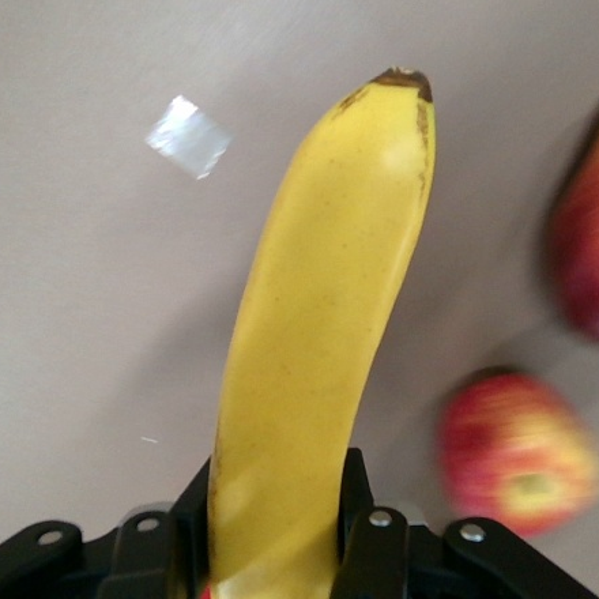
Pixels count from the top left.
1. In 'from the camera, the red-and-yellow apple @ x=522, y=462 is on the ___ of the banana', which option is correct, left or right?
right
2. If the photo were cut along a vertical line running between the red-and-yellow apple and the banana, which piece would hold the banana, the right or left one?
left
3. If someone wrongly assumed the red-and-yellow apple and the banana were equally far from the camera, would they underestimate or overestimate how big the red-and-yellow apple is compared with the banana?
underestimate
